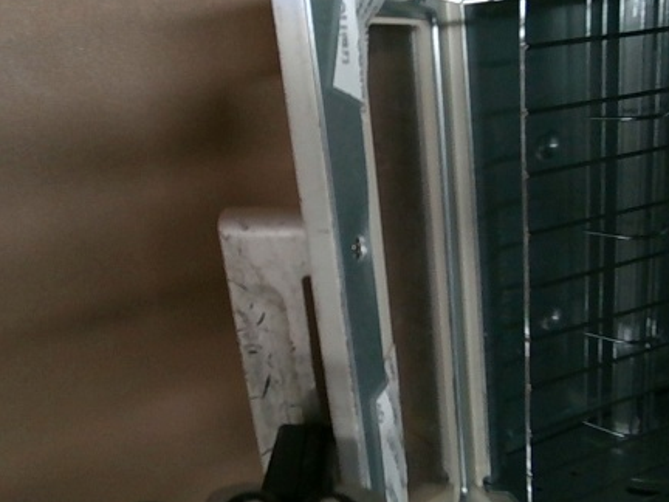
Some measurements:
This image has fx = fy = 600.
The oven door at pixel <355, 180> is at a depth of 13.4 centimetres.
The camera is separated from the point at <298, 271> by 14.7 centimetres.
As for the point at <629, 151> and the point at <439, 73>, the farther away is the point at <629, 151>.
The point at <666, 65> sits 30.8 centimetres from the camera.
Relative to the camera, the point at <440, 87> sits at a depth of 25.8 centimetres.
The z-distance from the camera to the point at <28, 137> is 24.8 centimetres.
As far as I can tell, the point at <110, 336> is 28.1 centimetres from the camera.
